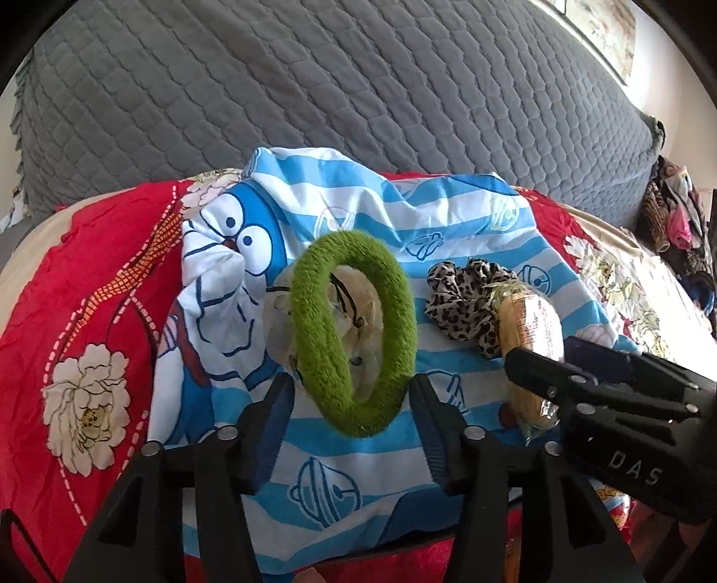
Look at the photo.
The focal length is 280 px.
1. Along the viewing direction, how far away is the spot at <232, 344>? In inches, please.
Looks like 6.2in.
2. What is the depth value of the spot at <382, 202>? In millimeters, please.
Somewhere near 201mm.
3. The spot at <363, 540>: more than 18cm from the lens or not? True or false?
False
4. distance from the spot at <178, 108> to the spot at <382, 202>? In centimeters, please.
The distance is about 37.4cm.
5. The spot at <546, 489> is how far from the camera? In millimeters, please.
48mm, roughly.
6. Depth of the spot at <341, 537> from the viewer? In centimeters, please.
That's 7.3cm.
